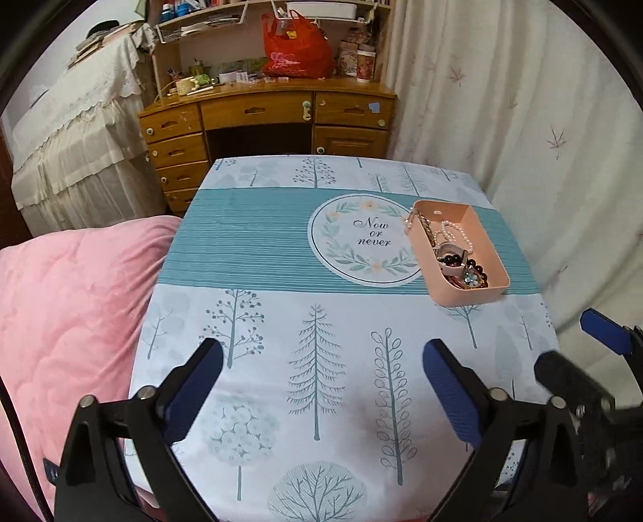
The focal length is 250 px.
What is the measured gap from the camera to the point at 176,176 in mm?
1063

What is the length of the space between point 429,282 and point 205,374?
308mm

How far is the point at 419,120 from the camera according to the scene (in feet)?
2.349

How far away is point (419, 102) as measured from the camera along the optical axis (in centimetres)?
68.1

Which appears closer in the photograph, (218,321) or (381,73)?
(218,321)

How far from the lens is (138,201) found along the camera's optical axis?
3.367 feet

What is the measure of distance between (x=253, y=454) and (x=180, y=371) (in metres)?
0.195

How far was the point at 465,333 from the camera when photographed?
0.947 feet

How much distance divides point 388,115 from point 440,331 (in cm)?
97.1

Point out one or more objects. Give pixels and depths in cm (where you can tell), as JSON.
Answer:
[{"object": "dark bead bracelet", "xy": [478, 269]}, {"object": "red bag", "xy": [297, 52]}, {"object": "peach tray", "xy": [470, 298], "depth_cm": 29.5}, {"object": "pearl bracelet", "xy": [456, 235]}, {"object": "gold chain", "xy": [424, 224]}, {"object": "wooden desk", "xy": [265, 109], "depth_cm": 84.9}]

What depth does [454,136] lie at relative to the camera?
60.3 centimetres

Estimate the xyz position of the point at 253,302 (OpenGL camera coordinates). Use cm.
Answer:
(-8.5, -3.9, -30.7)

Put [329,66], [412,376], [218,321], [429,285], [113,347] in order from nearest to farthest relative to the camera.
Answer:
[412,376] < [218,321] < [429,285] < [113,347] < [329,66]

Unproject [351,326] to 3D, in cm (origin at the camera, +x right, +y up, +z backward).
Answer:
(3.8, -6.5, -29.3)

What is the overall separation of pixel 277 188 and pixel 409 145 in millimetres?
662

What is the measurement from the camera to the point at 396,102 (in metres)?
0.830

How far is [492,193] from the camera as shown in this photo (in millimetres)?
508

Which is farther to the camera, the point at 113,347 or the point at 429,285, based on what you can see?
the point at 113,347
